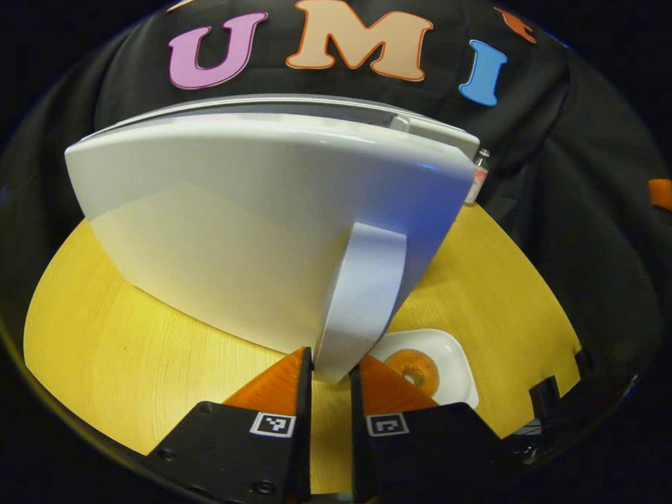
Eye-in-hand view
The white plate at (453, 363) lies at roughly 8 in from the camera.
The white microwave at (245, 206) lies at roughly 4 in from the camera.
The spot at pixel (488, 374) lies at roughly 8 in from the camera.
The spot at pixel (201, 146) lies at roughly 3 in from the camera.
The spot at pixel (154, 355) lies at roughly 7 in from the camera.
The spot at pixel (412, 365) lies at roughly 8 in from the camera.
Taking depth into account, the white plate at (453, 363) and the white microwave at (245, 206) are 11 in apart.
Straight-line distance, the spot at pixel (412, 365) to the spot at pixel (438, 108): 26 in.
